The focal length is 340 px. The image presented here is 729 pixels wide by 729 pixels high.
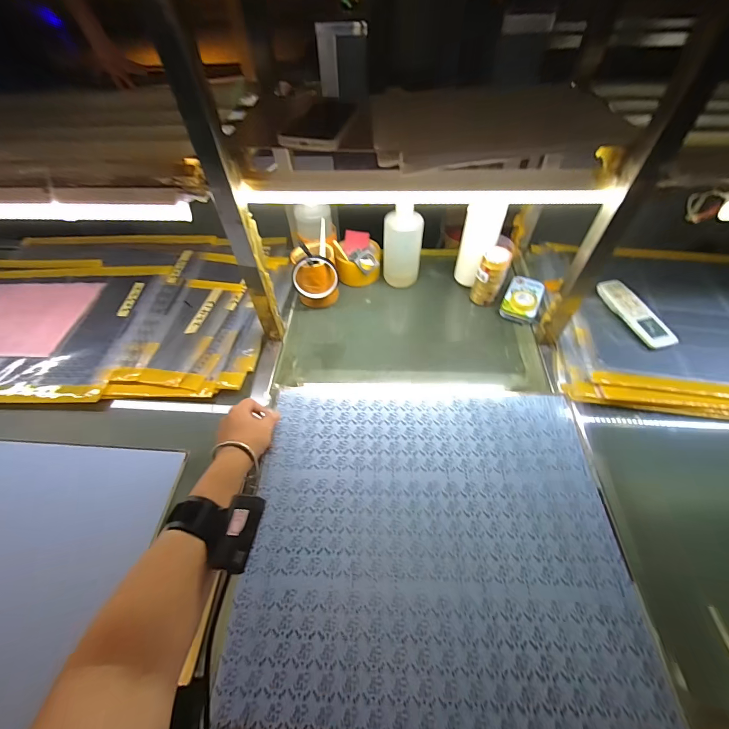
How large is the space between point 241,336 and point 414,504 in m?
0.430

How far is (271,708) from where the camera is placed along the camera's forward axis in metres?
0.347

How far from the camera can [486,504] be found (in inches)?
18.38

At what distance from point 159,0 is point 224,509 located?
18.38 inches

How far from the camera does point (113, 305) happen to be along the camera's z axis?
0.693m

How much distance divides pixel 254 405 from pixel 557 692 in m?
0.486

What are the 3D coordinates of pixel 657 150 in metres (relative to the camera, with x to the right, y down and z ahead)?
(0.314, -0.229, 0.374)

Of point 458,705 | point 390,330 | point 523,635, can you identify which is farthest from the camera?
point 390,330

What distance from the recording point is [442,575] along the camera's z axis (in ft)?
1.361

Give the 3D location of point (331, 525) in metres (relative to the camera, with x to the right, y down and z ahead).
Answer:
(-0.044, 0.215, 0.453)

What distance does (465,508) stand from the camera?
0.463 m

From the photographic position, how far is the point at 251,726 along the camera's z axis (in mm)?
339

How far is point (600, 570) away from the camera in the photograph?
1.355 feet

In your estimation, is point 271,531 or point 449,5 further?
point 449,5

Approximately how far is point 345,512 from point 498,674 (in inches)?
9.15

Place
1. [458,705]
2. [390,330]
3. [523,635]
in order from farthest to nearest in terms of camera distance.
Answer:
[390,330] → [523,635] → [458,705]

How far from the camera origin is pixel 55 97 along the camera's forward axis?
1.262 metres

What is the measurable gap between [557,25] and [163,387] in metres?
1.463

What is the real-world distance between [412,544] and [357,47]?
140.3 centimetres

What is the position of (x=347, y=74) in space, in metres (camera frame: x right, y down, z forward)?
(-0.057, -0.964, 1.140)

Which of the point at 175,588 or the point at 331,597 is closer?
the point at 175,588

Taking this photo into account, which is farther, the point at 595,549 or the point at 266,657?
the point at 595,549

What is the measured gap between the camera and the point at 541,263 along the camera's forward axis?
77.8 centimetres
